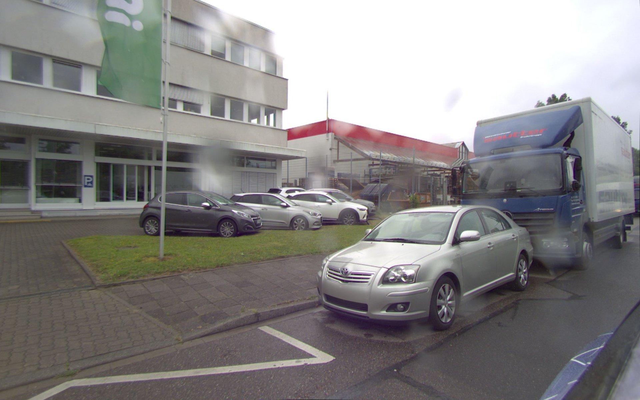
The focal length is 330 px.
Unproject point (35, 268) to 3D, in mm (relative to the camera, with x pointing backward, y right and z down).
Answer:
(-6219, -5262, 1312)

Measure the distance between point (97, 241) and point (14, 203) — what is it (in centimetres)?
1023

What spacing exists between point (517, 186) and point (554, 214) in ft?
2.80

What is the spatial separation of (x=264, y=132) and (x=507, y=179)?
17.2 m

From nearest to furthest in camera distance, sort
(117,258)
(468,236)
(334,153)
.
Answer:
(468,236) → (117,258) → (334,153)

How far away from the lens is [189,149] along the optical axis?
1955 cm

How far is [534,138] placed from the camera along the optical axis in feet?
23.7

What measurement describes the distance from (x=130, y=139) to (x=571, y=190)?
55.9 ft

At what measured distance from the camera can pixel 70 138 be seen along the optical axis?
627 inches

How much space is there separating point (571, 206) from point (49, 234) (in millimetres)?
14070

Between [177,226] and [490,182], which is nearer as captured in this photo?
[490,182]

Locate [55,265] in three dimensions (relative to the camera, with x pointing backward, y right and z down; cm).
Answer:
(-651, -512, 131)

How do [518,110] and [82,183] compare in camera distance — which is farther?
[82,183]

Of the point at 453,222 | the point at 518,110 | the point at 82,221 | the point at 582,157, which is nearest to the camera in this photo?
the point at 453,222

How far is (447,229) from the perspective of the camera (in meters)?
4.59

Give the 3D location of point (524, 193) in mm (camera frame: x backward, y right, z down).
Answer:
(-6947, 4386, -55)

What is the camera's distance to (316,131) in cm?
3674

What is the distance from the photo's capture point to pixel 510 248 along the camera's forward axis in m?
5.29

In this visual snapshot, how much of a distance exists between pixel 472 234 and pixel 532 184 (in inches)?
145

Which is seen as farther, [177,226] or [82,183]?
[82,183]

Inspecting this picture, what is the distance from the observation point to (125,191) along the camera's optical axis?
17.5 meters

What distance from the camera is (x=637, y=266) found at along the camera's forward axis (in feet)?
23.7

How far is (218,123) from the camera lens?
20.7 metres
